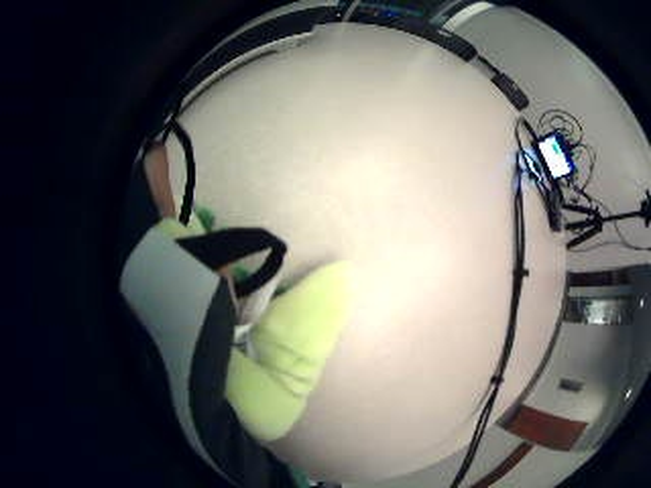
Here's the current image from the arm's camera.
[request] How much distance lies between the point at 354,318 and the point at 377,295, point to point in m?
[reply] 0.016 metres.
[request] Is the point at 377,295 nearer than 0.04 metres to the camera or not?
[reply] No.
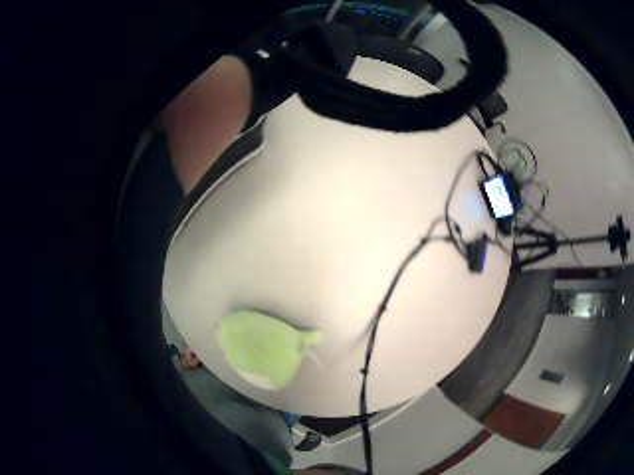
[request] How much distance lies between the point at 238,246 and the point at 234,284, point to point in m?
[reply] 0.063 metres.
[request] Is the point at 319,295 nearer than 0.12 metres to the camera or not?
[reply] No.
